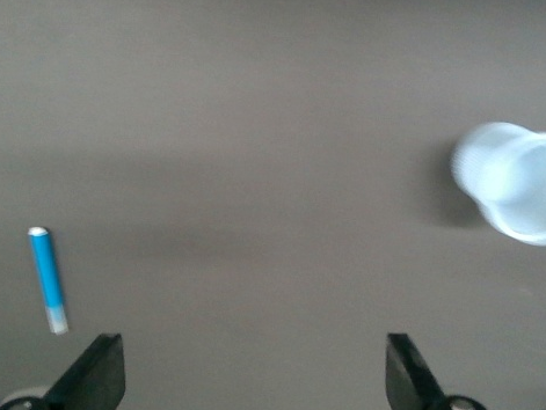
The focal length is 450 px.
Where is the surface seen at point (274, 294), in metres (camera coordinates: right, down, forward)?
(0.001, 0.102, 0.514)

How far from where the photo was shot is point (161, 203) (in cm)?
49.3

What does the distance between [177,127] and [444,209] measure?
0.954 ft

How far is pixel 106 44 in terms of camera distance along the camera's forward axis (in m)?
0.448

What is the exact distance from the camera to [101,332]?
0.551m

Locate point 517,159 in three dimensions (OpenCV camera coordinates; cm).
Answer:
(23.7, -4.5, 43.0)

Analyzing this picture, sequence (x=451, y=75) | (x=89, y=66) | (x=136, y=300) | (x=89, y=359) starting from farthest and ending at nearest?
1. (x=136, y=300)
2. (x=89, y=66)
3. (x=451, y=75)
4. (x=89, y=359)

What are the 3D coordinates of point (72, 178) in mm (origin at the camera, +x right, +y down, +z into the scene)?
(-222, -29, 494)

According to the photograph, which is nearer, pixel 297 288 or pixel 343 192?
pixel 343 192

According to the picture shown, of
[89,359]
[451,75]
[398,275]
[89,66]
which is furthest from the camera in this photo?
[398,275]

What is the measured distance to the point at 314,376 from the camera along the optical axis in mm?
542

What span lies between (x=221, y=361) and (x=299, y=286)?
14.0 centimetres

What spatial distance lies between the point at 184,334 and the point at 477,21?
1.507 ft

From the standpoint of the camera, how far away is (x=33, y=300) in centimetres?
54.6

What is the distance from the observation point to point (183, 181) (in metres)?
0.483

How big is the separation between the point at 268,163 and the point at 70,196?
227 mm

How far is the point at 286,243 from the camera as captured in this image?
0.494 m

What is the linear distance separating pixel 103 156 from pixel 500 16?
0.420 meters

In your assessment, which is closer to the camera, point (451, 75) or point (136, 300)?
point (451, 75)

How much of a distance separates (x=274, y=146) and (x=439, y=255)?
21.3 centimetres

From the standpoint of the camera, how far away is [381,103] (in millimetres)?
441

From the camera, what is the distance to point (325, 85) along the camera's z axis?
0.440 m

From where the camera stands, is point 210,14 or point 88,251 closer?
point 210,14
